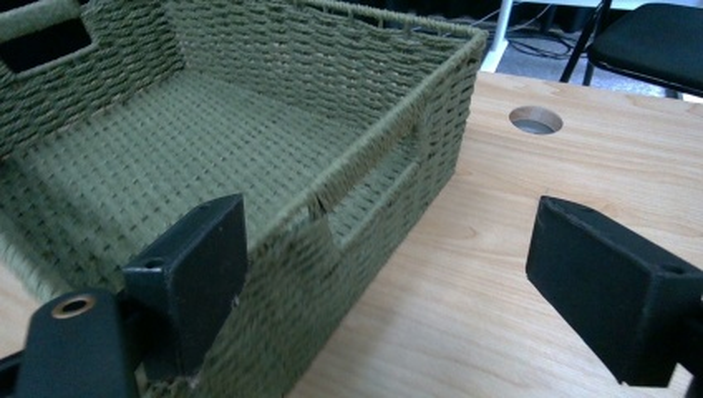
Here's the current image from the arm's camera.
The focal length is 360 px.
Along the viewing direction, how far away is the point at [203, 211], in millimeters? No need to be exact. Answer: 84 millimetres.
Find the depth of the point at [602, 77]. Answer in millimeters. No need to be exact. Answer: 1458 millimetres.
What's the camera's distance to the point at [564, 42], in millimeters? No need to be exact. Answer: 1763 millimetres.
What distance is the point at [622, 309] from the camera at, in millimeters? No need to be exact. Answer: 67 millimetres.
